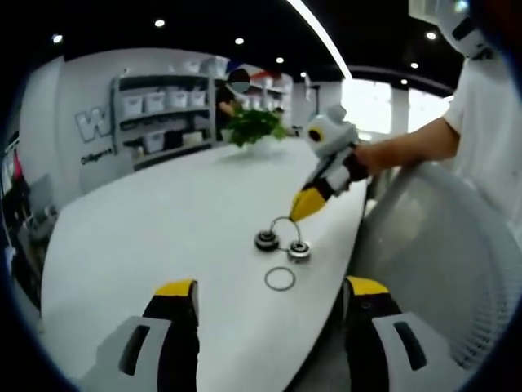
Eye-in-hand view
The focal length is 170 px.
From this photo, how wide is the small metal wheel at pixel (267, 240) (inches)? About 1.6 in
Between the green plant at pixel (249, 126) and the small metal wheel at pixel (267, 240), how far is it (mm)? About 730 mm
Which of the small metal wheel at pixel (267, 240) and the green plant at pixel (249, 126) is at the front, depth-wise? The small metal wheel
